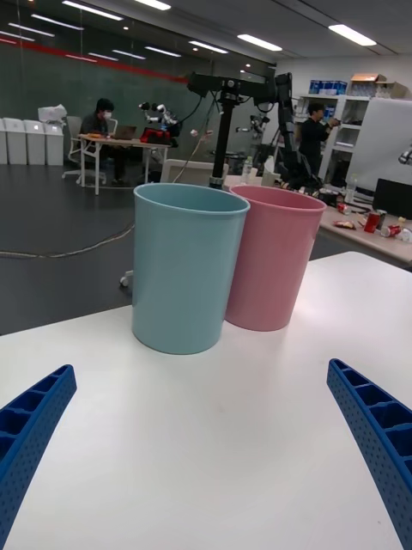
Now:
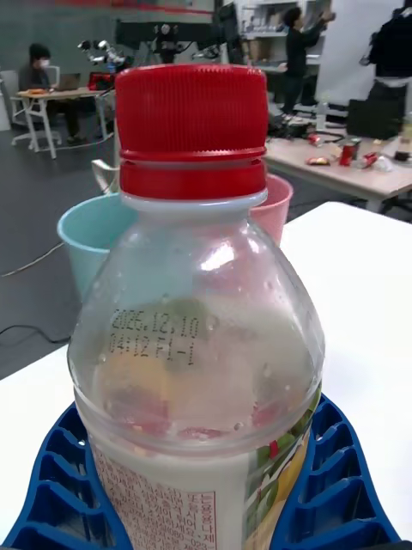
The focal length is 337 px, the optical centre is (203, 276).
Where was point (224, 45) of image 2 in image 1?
[276, 104]
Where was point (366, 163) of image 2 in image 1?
[389, 233]
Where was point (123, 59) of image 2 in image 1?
[175, 122]
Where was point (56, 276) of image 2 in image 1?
[78, 294]
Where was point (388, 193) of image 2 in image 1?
[408, 261]
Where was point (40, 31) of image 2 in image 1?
[109, 90]
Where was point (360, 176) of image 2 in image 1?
[383, 242]
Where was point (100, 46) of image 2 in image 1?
[158, 109]
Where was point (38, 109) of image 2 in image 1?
[92, 150]
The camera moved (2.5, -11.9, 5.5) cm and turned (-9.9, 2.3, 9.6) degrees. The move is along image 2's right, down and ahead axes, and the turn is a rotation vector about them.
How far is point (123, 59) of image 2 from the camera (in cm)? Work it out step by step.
Match in image 1: (175, 122)
Lens distortion: small
With the camera's turn undone = (175, 122) rotated by (9.9, -2.3, -9.6) degrees = (124, 53)
Parallax in y = 53 - 59 = -6 px, too small to triangulate
Estimated depth ~ 507.4 cm
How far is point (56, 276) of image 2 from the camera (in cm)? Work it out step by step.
Match in image 1: (78, 294)
Lens distortion: small
With the camera's turn undone = (78, 294) rotated by (9.9, -2.3, -9.6) degrees = (62, 258)
Parallax in y = 258 - 276 = -18 px
Pixels from centre = 258 - 276 = -18 px
Depth = (focal length * move down - pixels from centre * move ahead) / parallax = (337 * (-11.9) - (-18) * 5.5) / (-18) = (-4010.3 - (-99)) / (-18) = -3911.3 / (-18) = 217.3 cm
